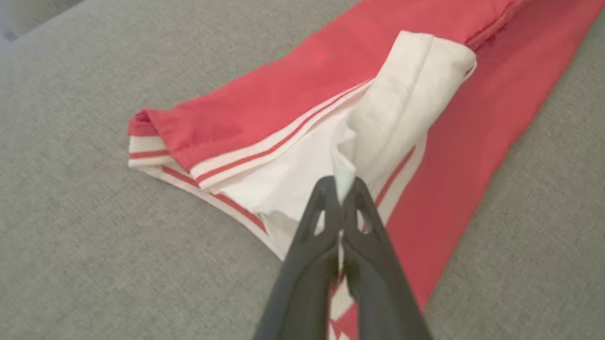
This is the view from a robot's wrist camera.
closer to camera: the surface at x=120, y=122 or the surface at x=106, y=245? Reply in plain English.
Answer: Going with the surface at x=106, y=245.
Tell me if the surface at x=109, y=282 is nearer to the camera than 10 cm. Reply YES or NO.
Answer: NO
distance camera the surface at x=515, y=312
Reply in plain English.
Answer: 19.0 cm.
